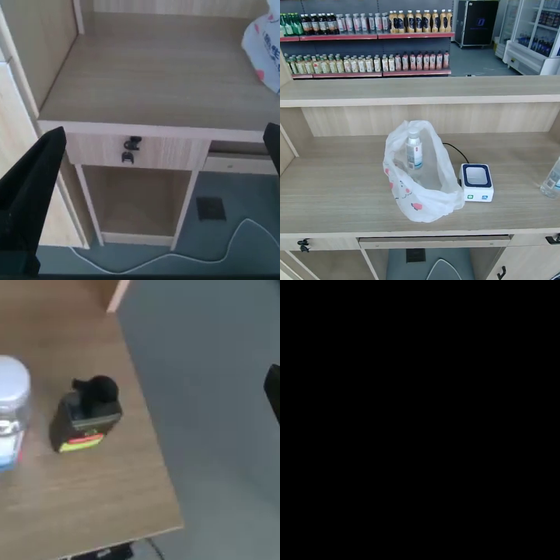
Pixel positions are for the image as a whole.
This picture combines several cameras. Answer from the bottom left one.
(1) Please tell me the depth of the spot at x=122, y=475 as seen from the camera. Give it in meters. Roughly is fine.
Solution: 0.5 meters
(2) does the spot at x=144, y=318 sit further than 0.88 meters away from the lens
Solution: yes
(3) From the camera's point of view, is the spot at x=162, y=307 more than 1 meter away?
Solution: yes
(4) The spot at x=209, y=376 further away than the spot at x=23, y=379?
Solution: yes
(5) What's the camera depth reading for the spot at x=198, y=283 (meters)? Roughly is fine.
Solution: 1.7 meters
